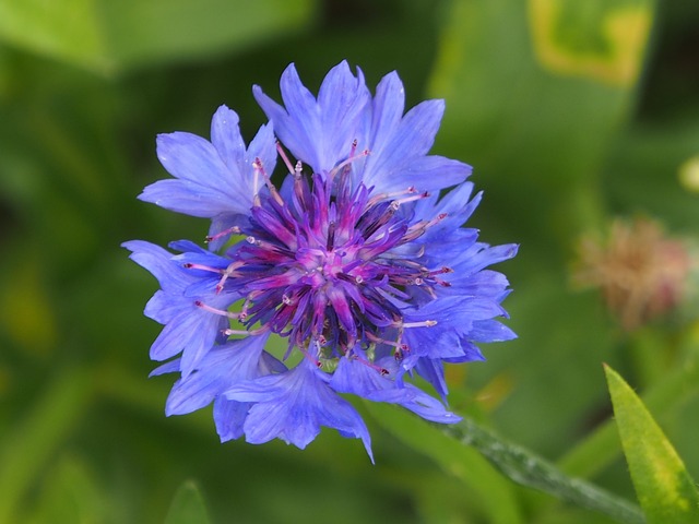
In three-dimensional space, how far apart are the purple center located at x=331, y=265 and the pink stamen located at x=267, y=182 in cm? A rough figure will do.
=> 1 centimetre
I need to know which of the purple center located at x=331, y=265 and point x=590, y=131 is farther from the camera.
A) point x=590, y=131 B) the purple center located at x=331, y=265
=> A
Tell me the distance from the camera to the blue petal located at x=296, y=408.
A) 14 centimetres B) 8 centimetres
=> A
